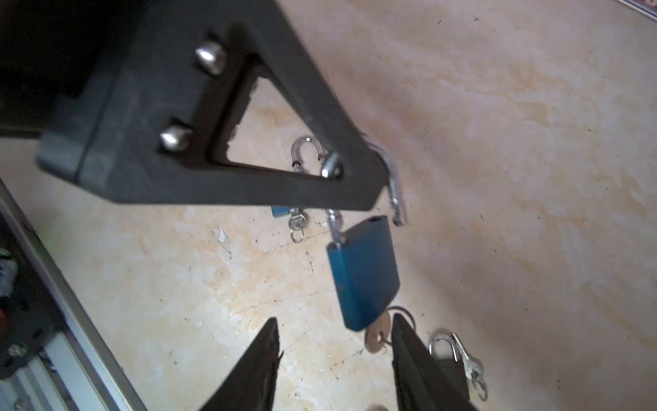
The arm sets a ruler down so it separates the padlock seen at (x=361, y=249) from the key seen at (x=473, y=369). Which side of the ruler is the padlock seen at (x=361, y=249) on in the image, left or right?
Left.
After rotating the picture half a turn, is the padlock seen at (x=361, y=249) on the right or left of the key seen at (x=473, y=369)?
Right.
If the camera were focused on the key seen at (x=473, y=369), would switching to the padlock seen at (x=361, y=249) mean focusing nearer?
Yes.
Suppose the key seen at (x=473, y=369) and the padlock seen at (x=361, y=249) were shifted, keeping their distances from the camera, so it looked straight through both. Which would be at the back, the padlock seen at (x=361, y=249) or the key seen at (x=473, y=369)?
The key.
